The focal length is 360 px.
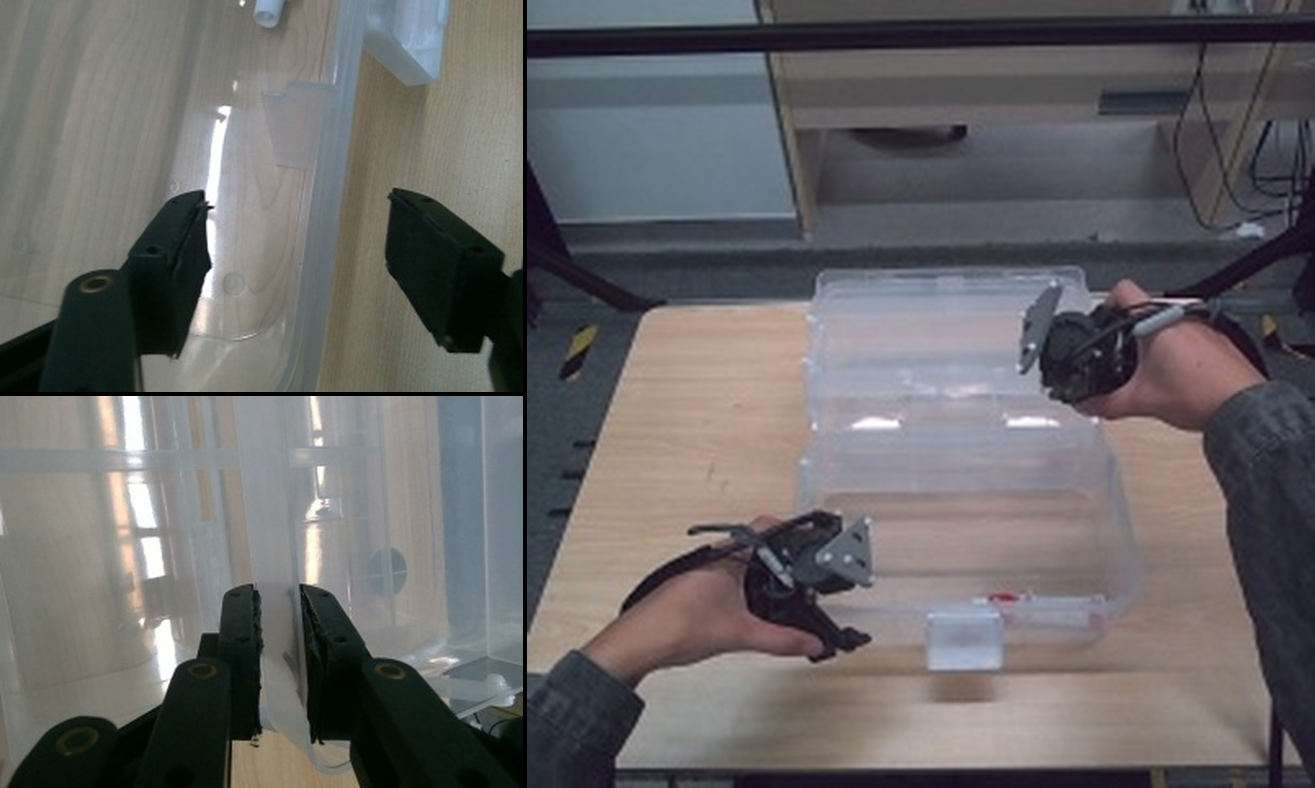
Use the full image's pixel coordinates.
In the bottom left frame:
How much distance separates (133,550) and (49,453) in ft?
0.258

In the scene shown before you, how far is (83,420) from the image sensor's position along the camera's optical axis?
224 millimetres

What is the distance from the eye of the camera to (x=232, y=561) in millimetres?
274

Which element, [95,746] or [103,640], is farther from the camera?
[103,640]

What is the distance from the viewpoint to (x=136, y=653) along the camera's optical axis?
25.1 cm

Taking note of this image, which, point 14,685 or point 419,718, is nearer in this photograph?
point 419,718

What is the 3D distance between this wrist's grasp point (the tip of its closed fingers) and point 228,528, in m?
0.174

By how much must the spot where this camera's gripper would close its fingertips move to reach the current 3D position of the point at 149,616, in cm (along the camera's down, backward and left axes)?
(1.0, -13.6, 8.4)

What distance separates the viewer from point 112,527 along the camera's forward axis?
24.2cm

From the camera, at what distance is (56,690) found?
22.6cm

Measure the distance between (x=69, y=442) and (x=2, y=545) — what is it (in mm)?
78

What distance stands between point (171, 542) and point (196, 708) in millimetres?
214

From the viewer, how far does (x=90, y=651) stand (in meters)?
0.236

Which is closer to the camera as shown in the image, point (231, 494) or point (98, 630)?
point (98, 630)

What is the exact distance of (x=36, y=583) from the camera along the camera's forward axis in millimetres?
219

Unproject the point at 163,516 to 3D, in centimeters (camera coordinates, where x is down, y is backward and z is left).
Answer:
(-5.6, -25.8, 7.2)

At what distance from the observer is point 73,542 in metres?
0.231

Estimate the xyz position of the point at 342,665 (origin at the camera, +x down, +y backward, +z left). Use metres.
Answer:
(0.016, -0.077, -0.017)

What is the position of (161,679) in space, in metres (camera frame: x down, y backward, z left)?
(0.065, -0.263, 0.075)

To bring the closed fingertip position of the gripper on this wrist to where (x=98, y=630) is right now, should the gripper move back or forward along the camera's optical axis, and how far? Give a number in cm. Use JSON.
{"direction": "forward", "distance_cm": 12.5}

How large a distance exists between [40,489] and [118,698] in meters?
0.151

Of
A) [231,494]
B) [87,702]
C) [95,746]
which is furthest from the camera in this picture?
[231,494]

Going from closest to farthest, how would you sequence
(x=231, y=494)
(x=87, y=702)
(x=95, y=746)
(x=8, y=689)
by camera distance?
(x=95, y=746)
(x=8, y=689)
(x=87, y=702)
(x=231, y=494)

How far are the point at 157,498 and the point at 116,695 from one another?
0.146 m

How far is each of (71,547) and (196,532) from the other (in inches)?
3.44

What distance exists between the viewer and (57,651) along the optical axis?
0.226 meters

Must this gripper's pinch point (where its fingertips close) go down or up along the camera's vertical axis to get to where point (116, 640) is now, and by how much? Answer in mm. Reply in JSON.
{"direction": "down", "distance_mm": 27}
